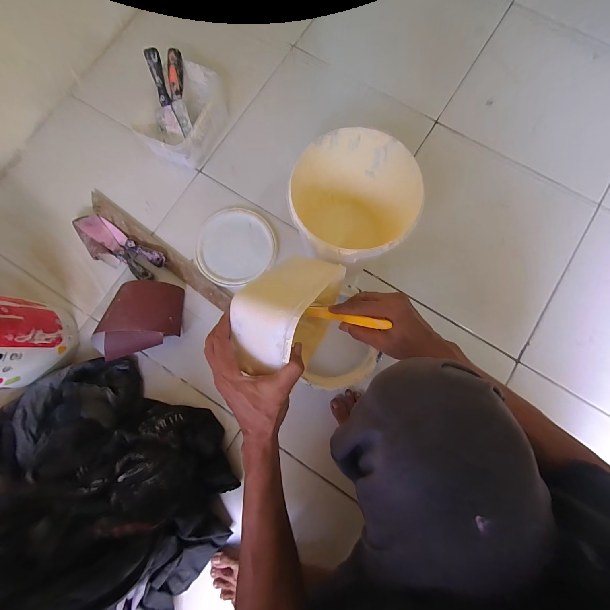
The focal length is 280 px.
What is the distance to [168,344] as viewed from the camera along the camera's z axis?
602 mm

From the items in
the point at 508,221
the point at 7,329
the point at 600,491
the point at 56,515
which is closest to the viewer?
the point at 600,491

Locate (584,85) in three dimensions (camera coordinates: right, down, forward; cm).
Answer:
(66.0, -51.8, 66.9)

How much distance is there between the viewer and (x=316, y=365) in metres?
0.56

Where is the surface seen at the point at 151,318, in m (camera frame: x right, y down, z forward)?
(-0.290, 0.026, 0.538)

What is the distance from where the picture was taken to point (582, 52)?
0.68 meters

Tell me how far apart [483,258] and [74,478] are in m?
0.86

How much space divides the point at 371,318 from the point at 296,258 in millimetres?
124

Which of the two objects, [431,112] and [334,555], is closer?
[334,555]

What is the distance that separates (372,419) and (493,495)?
8.0 centimetres

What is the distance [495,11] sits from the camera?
0.69 metres

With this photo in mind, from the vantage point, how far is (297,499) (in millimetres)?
556

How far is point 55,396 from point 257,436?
472mm

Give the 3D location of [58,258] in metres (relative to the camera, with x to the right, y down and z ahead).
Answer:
(-0.566, -0.108, 0.652)

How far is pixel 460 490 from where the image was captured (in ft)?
0.56

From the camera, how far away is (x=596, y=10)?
37.67 inches

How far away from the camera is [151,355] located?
1.960ft

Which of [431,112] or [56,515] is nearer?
[56,515]

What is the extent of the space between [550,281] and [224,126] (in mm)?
809

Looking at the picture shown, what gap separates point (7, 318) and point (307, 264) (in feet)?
1.69

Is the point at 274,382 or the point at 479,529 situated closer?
the point at 479,529

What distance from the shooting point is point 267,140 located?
664 millimetres

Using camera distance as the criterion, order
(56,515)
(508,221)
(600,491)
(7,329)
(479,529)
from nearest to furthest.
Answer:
1. (479,529)
2. (600,491)
3. (56,515)
4. (7,329)
5. (508,221)
